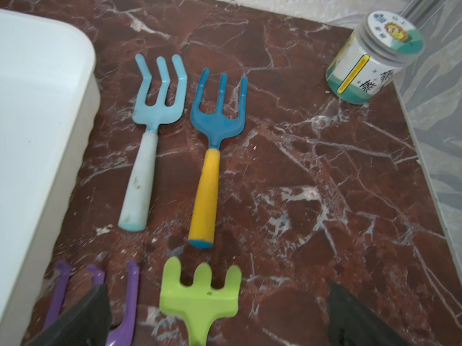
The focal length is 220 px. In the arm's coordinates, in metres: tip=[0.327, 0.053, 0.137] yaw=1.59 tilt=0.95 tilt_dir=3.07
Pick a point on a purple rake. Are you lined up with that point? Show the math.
Purple rake: pixel (132, 300)
Where the gripper would land if lowered straight down: (199, 291)
Error right in the picture: about -0.060 m
Error up in the picture: about -0.008 m
Picture right, in the arm's axes = (cos(yaw), sin(yaw)) = (cos(1.59), sin(1.59)) = (-0.019, 1.000)
Picture up, in the arm's axes = (-sin(yaw), cos(yaw)) = (-1.000, -0.019)
Move = error right * picture right + error up * picture up = -0.060 * (-0.019, 1.000) + (-0.008) * (-1.000, -0.019) = (0.009, -0.060) m
Target = tip + move = (0.327, 0.053) + (0.009, -0.060) = (0.336, -0.007) m
Distance to move = sqrt(0.009^2 + (-0.060)^2) = 0.061 m
Lined up (within 0.02 m)? 0.061 >= 0.02, so no
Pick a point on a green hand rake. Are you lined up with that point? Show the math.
Green hand rake: pixel (199, 296)
Where the gripper would land if lowered straight down: (199, 291)
Error right in the picture: about 0.001 m
Error up in the picture: about -0.004 m
Picture right, in the arm's axes = (cos(yaw), sin(yaw)) = (cos(1.59), sin(1.59)) = (-0.019, 1.000)
Picture up, in the arm's axes = (-sin(yaw), cos(yaw)) = (-1.000, -0.019)
Move = error right * picture right + error up * picture up = 0.001 * (-0.019, 1.000) + (-0.004) * (-1.000, -0.019) = (0.004, 0.001) m
Target = tip + move = (0.327, 0.053) + (0.004, 0.001) = (0.331, 0.054) m
Distance to move = sqrt(0.004^2 + 0.001^2) = 0.004 m
Lined up (within 0.02 m)? 0.004 < 0.02, so yes
